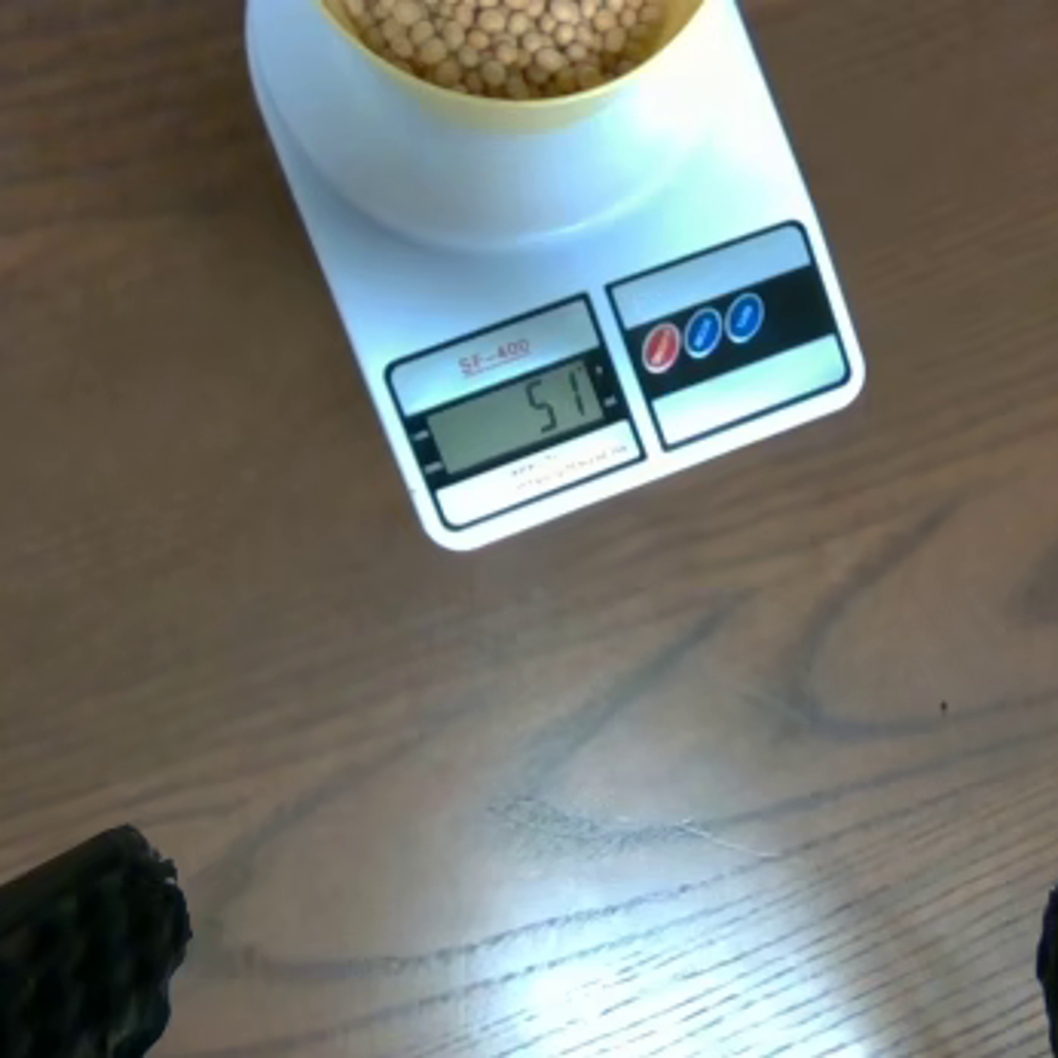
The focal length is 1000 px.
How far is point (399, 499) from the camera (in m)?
0.323
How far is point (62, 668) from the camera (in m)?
0.310
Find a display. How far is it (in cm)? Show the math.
Position in the image: (542, 402)
Opposite edges: (438, 443), (594, 389)
Span in the image = √((594 - 438)² + (443 - 389)²) = 165 px
Actual span ≈ 5.1 cm
Distance = focal length · actual span / span in the image = 1000 · 5.1 / 165 = 30.9 cm
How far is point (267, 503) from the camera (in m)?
0.318
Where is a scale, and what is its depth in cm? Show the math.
Position in the image: (576, 270)
Opposite edges: (332, 287), (777, 117)
Span in the image = √((777 - 332)² + (287 - 117)²) = 476 px
Actual span ≈ 15.0 cm
Distance = focal length · actual span / span in the image = 1000 · 15.0 / 476 = 31.5 cm
